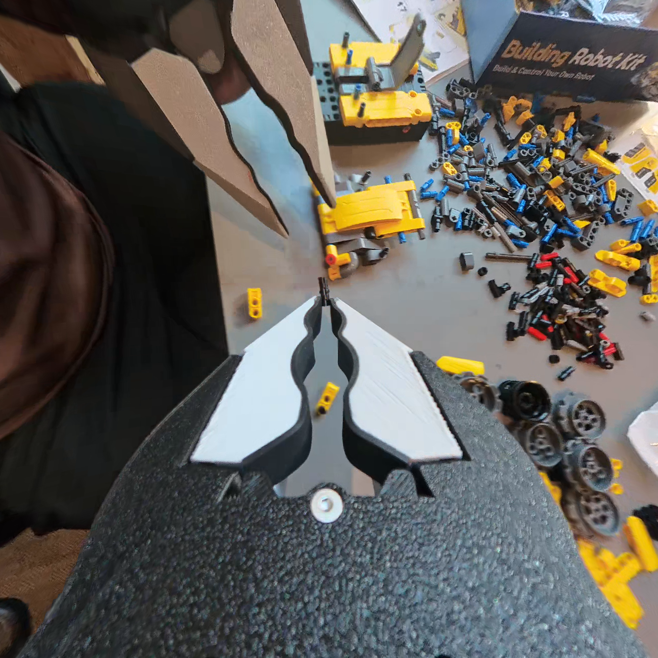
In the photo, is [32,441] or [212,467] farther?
[32,441]

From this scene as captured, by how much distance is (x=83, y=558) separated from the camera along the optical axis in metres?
0.049

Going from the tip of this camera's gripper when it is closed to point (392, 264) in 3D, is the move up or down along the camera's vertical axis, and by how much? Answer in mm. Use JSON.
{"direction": "up", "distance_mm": 40}

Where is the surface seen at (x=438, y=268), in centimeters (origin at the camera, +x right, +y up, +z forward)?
(9.4, 5.2, 23.7)

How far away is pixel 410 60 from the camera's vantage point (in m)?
0.205

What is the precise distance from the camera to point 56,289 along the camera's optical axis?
9.42 inches

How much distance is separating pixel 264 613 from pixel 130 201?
41.5cm

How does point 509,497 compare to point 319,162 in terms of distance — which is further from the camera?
point 319,162

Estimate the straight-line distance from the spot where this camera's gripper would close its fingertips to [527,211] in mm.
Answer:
226

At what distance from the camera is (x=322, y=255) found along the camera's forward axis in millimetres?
225

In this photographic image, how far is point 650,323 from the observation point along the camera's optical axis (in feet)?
0.838

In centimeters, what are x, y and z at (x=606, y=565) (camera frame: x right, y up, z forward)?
(20.5, -17.5, 20.4)

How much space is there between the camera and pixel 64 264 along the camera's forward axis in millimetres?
248

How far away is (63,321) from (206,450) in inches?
10.94

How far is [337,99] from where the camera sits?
0.223 metres

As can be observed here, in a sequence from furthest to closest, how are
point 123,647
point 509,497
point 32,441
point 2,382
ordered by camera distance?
point 32,441 → point 2,382 → point 509,497 → point 123,647

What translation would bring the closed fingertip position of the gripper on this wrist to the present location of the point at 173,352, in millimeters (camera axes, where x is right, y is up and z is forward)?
(-169, -40, 148)

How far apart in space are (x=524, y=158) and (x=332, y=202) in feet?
0.723

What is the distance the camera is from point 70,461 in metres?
0.245

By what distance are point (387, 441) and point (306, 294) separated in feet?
0.534

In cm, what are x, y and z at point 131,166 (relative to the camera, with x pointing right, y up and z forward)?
(-23.5, 19.3, 32.7)

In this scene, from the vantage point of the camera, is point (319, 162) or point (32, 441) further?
point (32, 441)

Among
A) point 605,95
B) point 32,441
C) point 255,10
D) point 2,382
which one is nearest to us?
point 255,10

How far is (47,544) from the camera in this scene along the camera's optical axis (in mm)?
714

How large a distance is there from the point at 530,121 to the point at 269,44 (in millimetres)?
275

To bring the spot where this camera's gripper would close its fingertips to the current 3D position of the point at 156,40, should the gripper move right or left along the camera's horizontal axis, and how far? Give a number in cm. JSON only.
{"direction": "left", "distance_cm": 7.8}

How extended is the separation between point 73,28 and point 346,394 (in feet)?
0.611
